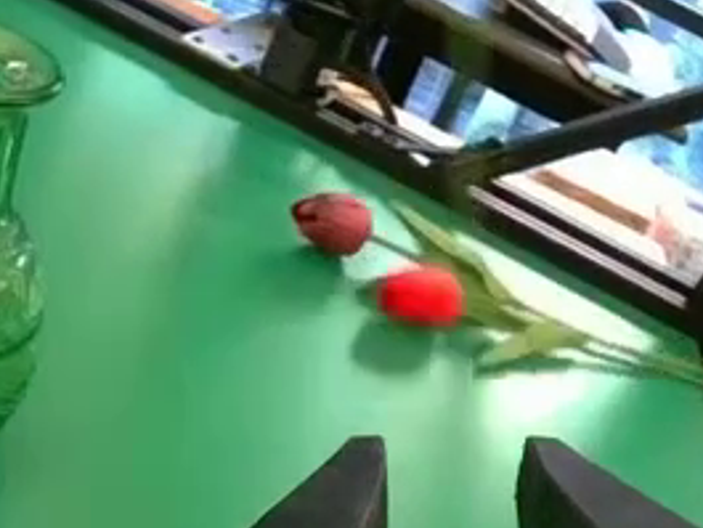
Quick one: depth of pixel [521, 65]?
~101.7 centimetres
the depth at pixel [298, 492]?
~8.6 centimetres
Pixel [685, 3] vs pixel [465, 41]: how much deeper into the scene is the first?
~230.8 centimetres
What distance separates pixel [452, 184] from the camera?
~66.3 centimetres
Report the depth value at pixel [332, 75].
~70.0 centimetres
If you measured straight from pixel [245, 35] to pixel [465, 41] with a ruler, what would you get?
~36.5 centimetres
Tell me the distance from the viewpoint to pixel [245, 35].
~74.1 centimetres
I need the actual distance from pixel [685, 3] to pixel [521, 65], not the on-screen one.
~265.7 centimetres
